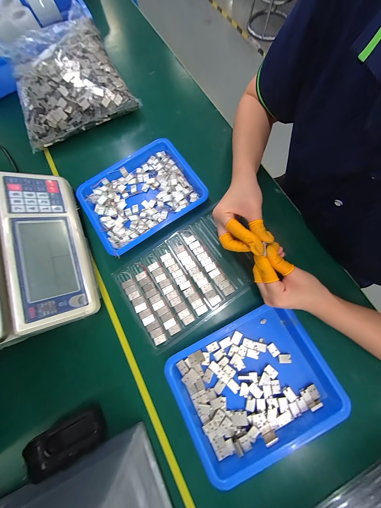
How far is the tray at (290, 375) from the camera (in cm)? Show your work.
Edges: (188, 430), (320, 352)
Actual size ≈ 23.1 cm
Apparent size = √((320 − 188)² + (430 − 352)²) = 153 px
Focal length ≈ 170 px
Depth = focal length × actual size / apparent size = 170 × 23.1 / 153 = 25.7 cm
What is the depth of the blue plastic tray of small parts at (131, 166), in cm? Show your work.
Edges: (91, 225), (187, 163)
Actual size ≈ 22.4 cm
Apparent size = √((187 − 91)² + (225 − 163)²) = 114 px
Depth = focal length × actual size / apparent size = 170 × 22.4 / 114 = 33.4 cm
